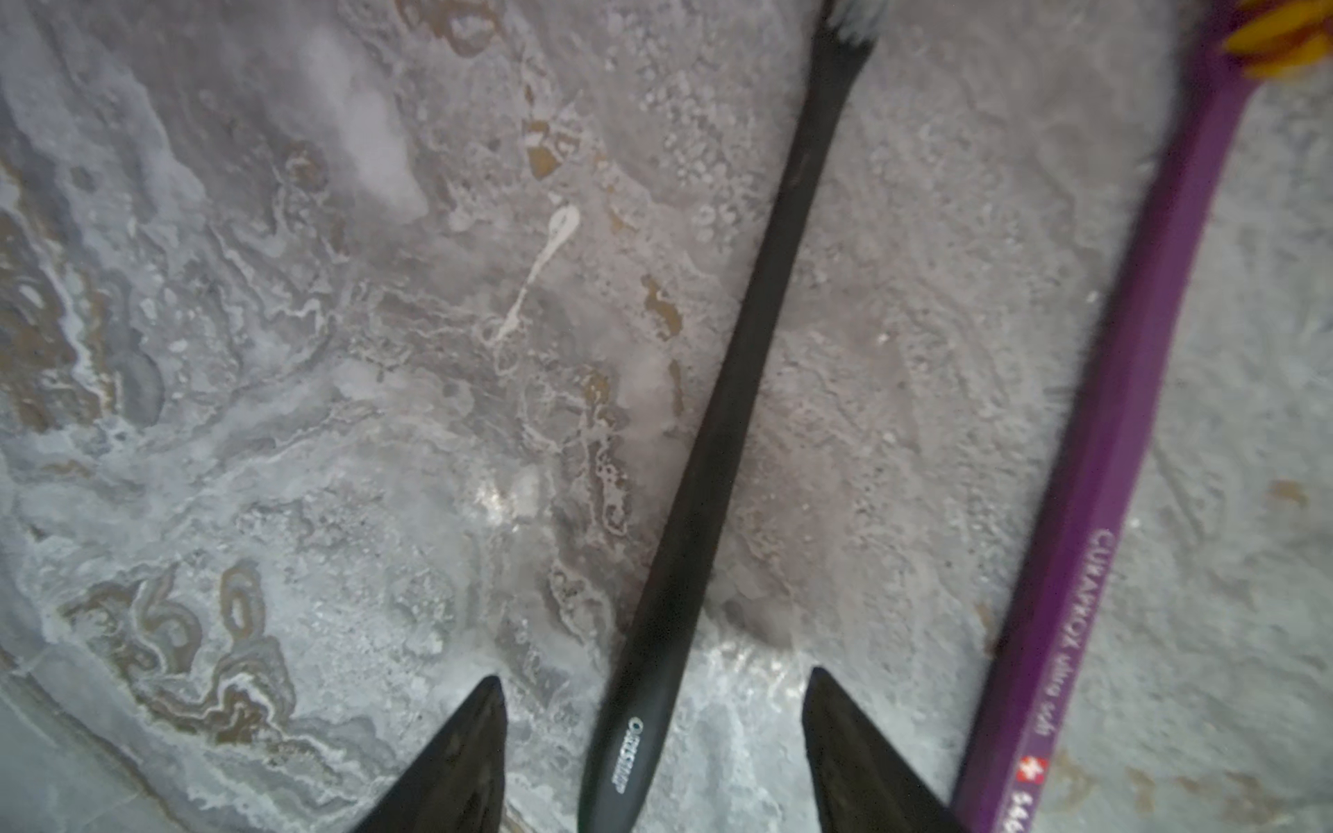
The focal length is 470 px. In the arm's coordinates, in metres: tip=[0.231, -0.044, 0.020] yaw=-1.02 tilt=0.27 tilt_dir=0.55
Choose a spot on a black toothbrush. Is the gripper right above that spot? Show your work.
Black toothbrush: at (636, 707)
Going straight down, the gripper lands at: (655, 665)
Error right in the picture ≈ -0.004 m
Error up in the picture ≈ -0.010 m
Picture right, in the arm's axes = (cos(yaw), sin(yaw)) = (cos(-1.02), sin(-1.02)) = (0.523, -0.852)
Picture up, in the arm's axes = (-sin(yaw), cos(yaw)) = (0.852, 0.523)
Move = error right * picture right + error up * picture up = -0.004 * (0.523, -0.852) + (-0.010) * (0.852, 0.523) = (-0.011, -0.002) m
New position = tip + move = (0.231, -0.044) + (-0.011, -0.002) = (0.220, -0.046) m
Distance to move = sqrt((-0.011)^2 + (-0.002)^2) = 0.011 m
Lined up (within 0.02 m)? 0.011 < 0.02, so yes
